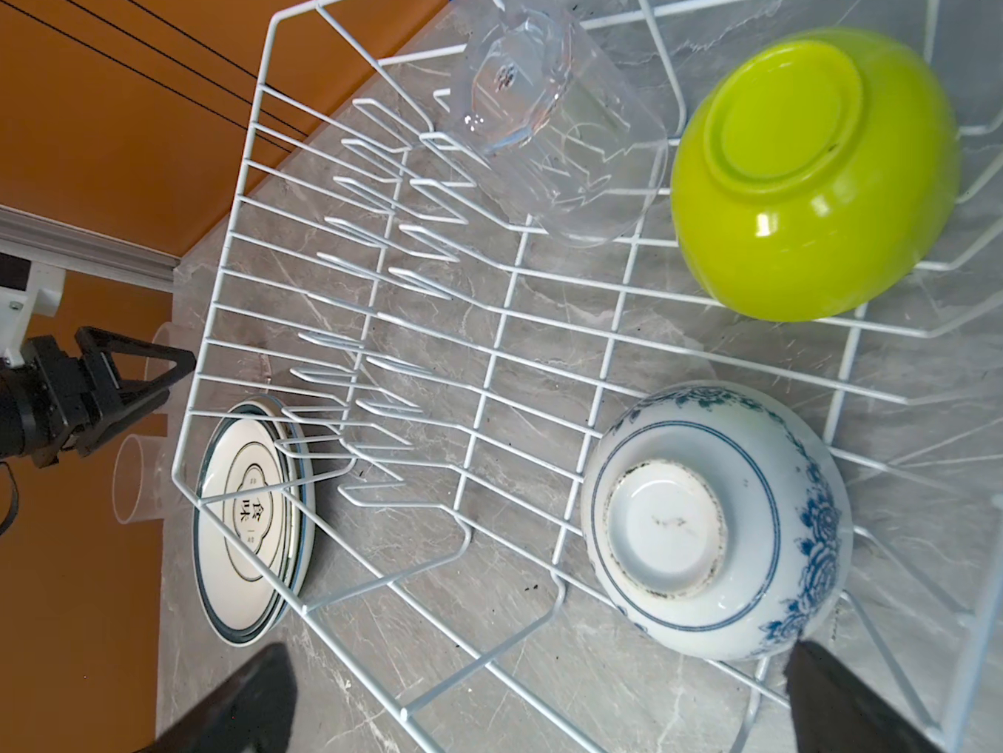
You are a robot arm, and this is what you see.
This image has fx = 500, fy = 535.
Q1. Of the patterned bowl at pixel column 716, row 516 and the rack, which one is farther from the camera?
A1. The rack.

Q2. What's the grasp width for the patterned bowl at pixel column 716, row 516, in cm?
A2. 10.5 cm.

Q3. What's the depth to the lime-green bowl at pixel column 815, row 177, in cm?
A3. 17.0 cm.

